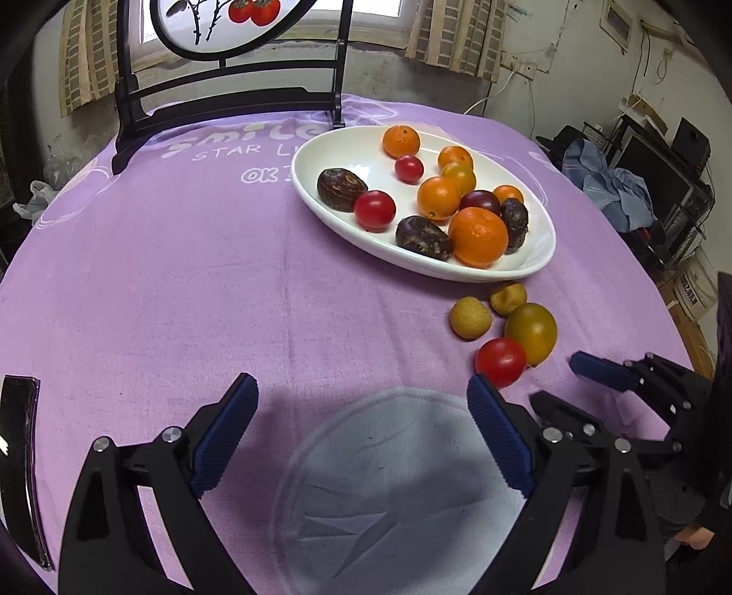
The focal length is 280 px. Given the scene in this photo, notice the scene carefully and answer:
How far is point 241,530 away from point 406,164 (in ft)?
1.022

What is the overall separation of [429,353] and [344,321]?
54mm

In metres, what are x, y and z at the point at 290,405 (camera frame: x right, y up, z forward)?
(-0.036, -0.053, 0.134)

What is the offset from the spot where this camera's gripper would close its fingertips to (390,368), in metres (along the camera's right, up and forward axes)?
(0.016, -0.003, 0.023)

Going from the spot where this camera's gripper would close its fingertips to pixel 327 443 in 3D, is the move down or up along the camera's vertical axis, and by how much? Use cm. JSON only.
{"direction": "down", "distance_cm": 3.5}

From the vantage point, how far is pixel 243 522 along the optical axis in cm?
9.4

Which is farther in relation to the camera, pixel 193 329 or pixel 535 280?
pixel 535 280

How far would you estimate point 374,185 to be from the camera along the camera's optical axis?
25.8cm

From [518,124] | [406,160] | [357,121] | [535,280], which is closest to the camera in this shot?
[535,280]

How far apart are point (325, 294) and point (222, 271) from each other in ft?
0.248

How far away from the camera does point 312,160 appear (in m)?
0.242

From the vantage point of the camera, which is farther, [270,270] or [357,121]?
[357,121]

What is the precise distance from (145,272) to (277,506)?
0.184 meters

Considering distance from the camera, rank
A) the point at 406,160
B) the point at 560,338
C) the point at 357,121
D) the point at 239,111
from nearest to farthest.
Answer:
the point at 560,338 < the point at 406,160 < the point at 239,111 < the point at 357,121

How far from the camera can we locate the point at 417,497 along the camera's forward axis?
0.370ft

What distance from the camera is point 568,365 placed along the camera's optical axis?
0.168 metres

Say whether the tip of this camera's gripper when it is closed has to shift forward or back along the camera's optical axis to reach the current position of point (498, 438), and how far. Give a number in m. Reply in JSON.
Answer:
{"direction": "back", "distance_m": 0.050}

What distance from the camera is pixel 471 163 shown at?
276 mm

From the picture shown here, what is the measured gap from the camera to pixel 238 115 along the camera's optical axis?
32.4 centimetres

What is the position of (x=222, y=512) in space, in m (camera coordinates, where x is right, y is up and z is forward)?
(-0.067, -0.102, 0.094)

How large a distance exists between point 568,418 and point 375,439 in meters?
0.111

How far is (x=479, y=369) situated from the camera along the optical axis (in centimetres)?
14.8

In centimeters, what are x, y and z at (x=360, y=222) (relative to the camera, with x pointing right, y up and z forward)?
(-0.1, 5.8, 20.3)

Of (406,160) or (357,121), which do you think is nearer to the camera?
(406,160)

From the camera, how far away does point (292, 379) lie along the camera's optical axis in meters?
0.143

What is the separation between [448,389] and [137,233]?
0.278 metres

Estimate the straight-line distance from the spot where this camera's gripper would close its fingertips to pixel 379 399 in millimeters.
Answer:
23
